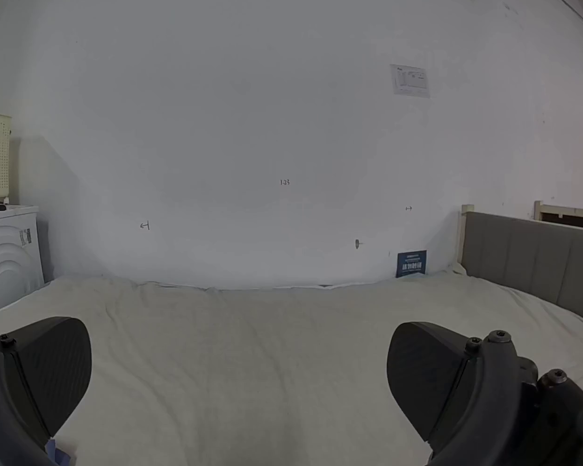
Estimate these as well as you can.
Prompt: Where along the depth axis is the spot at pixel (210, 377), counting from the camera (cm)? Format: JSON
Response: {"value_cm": 55.3}

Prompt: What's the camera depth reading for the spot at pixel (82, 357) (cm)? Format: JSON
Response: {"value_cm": 6.6}

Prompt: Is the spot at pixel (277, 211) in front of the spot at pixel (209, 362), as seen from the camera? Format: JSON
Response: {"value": false}

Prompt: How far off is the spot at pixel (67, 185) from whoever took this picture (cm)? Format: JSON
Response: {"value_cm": 99.8}

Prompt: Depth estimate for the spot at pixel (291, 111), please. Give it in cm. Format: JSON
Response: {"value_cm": 108.2}

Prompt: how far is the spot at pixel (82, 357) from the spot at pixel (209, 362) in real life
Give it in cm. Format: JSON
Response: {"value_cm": 62.7}

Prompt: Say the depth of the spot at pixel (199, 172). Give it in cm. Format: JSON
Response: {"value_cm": 107.8}

